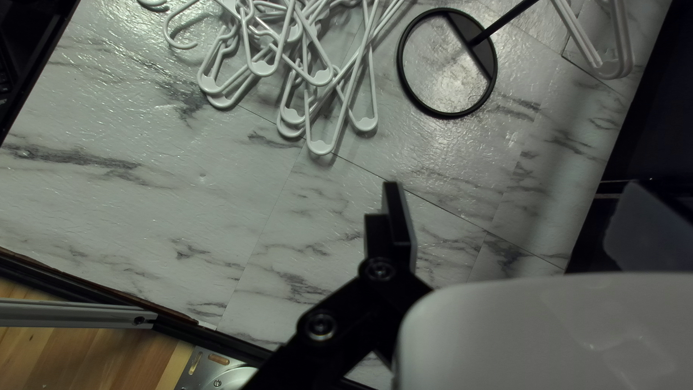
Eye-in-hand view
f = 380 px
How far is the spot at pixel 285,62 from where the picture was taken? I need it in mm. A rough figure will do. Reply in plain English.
The camera is 483 mm from the spot at pixel 285,62.
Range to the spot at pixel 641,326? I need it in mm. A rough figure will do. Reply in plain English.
Looks like 67 mm.
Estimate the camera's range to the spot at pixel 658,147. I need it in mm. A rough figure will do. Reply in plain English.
That's 701 mm.
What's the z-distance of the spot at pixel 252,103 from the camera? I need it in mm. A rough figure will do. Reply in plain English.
The spot at pixel 252,103 sits about 506 mm away.
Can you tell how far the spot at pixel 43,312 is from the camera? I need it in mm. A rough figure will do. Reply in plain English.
Somewhere near 367 mm.
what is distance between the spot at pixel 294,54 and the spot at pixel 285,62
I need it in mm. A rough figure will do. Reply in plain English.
Straight line: 33 mm.
